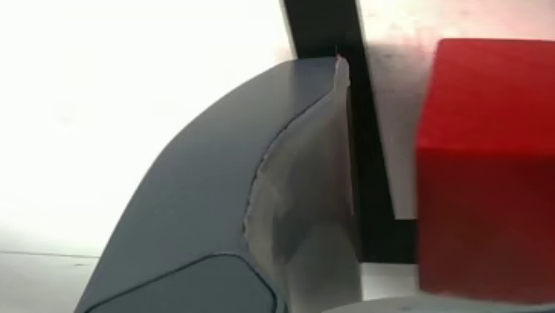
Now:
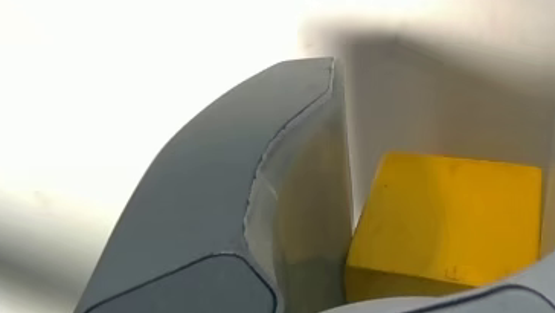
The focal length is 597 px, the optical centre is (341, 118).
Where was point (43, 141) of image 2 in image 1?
out of view
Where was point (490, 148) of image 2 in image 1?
out of view
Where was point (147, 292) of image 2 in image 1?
on the gripper
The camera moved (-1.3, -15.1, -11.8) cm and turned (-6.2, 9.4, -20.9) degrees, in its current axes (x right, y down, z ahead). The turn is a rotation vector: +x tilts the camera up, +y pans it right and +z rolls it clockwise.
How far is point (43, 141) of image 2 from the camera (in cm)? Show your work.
Match in image 1: out of view, so can't triangulate
Depth ~ 22.1 cm
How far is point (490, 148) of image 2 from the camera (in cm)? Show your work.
Match in image 1: out of view, so can't triangulate
Depth ~ 16.5 cm
